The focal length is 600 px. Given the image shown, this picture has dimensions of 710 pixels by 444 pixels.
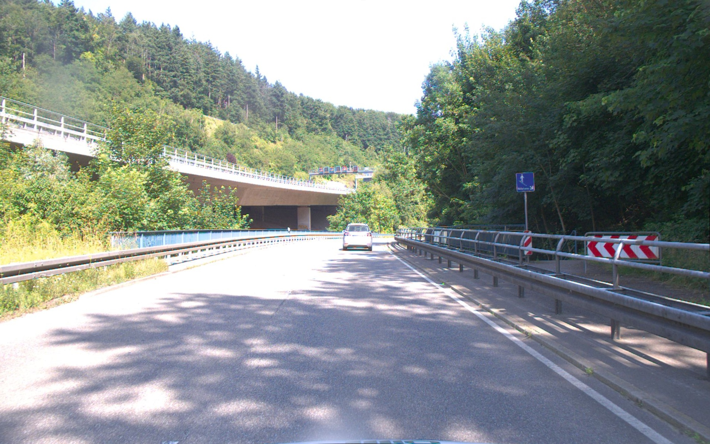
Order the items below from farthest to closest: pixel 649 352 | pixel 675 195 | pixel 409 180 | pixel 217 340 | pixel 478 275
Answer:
pixel 409 180
pixel 675 195
pixel 478 275
pixel 217 340
pixel 649 352

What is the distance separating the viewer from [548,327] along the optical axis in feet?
27.5

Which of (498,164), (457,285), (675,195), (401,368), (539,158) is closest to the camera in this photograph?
(401,368)

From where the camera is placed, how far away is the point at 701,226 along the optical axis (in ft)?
47.4

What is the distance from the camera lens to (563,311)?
9.48 m

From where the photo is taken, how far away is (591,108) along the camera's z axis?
63.9 ft

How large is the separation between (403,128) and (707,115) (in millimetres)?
37177

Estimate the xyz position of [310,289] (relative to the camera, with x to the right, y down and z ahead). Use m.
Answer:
(-1.13, 1.54, 13.48)

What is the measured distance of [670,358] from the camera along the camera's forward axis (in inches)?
251

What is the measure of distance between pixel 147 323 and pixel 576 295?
6098 millimetres

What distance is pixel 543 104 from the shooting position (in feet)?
80.9

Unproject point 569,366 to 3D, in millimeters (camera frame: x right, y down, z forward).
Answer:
(2253, 1525, 6447)

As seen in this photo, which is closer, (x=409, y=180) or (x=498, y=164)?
(x=498, y=164)

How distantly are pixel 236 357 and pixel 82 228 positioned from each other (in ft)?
45.4

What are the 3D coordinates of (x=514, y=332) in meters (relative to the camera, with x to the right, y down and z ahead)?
(2.16, 1.53, 8.39)

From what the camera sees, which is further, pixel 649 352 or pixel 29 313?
pixel 29 313

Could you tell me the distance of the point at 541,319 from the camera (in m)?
8.99

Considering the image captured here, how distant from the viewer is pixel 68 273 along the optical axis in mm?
11800

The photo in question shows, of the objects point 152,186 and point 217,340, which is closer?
point 217,340

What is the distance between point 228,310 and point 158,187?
19.2 m

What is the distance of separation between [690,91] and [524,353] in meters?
6.78

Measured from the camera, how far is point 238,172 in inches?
2552

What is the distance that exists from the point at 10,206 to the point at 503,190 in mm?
18275
